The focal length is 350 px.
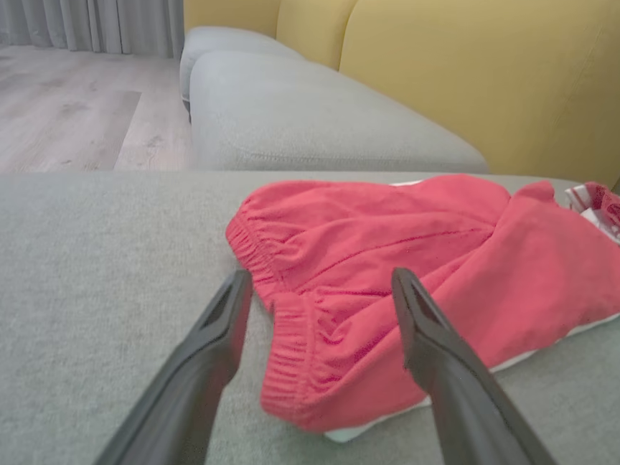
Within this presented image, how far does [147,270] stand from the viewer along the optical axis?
20.9 centimetres

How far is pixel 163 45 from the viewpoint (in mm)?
3207

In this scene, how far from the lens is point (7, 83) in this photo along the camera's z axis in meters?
1.878

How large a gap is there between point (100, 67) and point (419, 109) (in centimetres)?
246.6

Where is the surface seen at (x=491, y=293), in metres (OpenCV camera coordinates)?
(0.099, 0.034, 0.186)

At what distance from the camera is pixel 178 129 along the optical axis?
1.604 meters

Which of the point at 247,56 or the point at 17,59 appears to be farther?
the point at 17,59

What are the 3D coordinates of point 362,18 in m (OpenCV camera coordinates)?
(0.204, -0.831, 1.384)

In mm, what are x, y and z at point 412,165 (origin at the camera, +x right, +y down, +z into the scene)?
(185, -121, 637)

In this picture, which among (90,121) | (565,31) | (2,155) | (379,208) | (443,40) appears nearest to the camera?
(379,208)

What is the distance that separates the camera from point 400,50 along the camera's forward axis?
1125 mm

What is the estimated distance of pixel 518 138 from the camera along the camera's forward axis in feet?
2.354

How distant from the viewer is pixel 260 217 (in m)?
0.210

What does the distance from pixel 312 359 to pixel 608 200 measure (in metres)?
0.381

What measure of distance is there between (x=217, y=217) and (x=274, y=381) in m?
0.169

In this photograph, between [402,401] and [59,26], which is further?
[59,26]

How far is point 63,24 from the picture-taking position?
2.895 metres

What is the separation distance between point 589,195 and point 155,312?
427 millimetres

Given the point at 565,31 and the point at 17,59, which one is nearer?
the point at 565,31

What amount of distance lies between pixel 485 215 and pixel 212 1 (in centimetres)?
275.6

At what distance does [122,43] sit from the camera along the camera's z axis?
308.7 centimetres

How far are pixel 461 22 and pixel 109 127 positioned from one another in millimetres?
1378

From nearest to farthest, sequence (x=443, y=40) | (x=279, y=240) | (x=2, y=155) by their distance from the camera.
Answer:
(x=279, y=240) < (x=443, y=40) < (x=2, y=155)
